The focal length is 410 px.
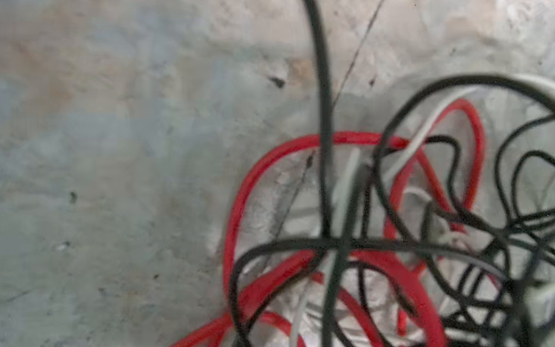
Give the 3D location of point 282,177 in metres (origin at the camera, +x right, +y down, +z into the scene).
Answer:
(0.001, 0.001, 0.101)

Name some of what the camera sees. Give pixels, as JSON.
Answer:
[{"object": "roundish tangled cables", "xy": [433, 301]}]

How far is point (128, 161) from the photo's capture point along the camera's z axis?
87 millimetres

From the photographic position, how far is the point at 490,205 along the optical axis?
13.3 centimetres

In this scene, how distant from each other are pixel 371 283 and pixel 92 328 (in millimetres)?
74

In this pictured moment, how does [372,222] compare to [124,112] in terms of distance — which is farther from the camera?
[372,222]

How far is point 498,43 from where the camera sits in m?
0.12

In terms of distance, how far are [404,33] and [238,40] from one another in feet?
0.15

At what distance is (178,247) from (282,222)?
0.03 meters

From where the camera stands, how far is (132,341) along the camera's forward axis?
9.3cm

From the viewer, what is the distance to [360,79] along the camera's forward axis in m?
0.10

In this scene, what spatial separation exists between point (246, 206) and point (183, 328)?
0.03 meters

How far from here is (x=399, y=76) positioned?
11.0cm

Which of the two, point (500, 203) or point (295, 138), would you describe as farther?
point (500, 203)

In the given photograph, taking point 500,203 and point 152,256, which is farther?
point 500,203

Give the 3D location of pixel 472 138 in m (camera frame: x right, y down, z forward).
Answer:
(0.060, -0.009, 0.125)

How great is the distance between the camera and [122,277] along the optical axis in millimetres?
90

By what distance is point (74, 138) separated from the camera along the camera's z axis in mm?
82
